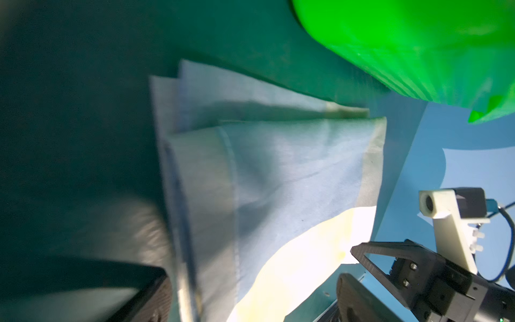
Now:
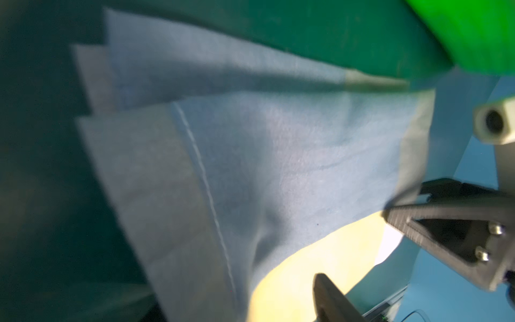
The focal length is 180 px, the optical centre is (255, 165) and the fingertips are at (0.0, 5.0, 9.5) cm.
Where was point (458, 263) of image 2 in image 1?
[392, 286]
